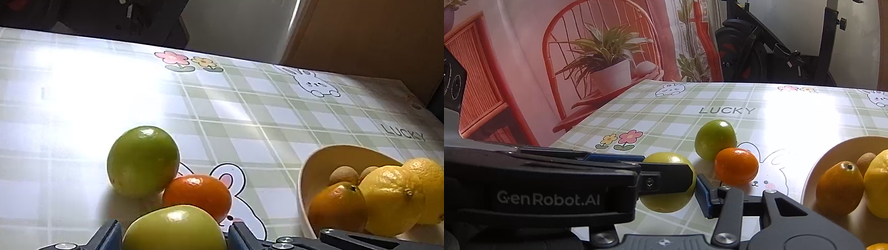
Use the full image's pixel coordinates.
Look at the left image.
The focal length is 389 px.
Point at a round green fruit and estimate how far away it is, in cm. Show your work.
Location: (143, 169)
Opposite edges: (106, 162), (179, 162)
Span in the image = 179 - 106 = 73 px
Physical span: about 4.6 cm
Depth = focal length * physical span / span in the image = 389 * 4.6 / 73 = 24.5 cm
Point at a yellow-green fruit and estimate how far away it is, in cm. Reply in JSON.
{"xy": [176, 242], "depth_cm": 14.2}
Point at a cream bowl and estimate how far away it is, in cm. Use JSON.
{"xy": [336, 154], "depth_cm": 32.3}
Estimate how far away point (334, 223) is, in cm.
24.1
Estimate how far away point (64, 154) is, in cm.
27.2
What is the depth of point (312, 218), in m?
0.252
